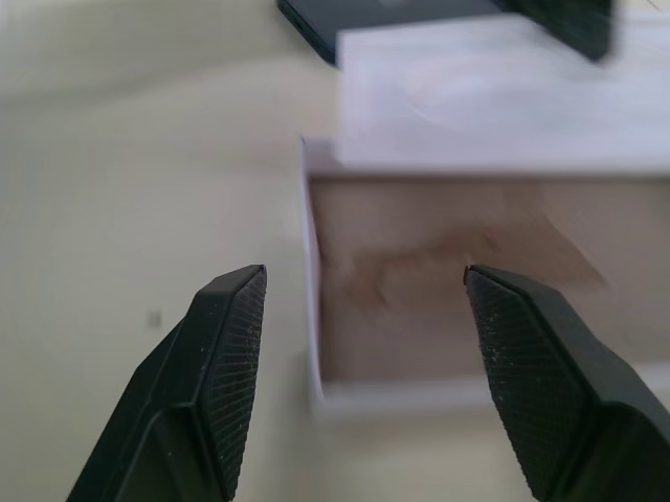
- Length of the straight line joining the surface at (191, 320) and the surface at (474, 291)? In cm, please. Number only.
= 6.2
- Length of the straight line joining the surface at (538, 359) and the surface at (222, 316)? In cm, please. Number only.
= 5.3
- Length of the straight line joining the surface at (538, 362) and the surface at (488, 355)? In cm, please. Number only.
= 2.0
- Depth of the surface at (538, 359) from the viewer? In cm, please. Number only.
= 6.8
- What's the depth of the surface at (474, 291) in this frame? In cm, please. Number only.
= 9.5
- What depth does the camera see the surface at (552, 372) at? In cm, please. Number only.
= 6.4
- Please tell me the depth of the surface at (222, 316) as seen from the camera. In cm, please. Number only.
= 6.9
